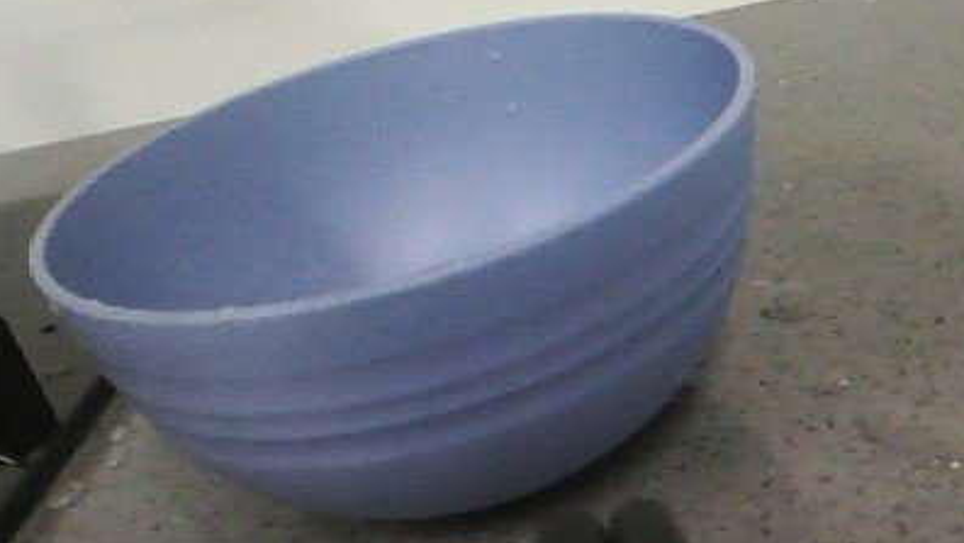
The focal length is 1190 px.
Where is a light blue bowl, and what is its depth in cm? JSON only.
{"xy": [439, 176], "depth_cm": 32.2}
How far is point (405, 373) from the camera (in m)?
0.192
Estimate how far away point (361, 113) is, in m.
0.316
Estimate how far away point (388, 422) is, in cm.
19.8
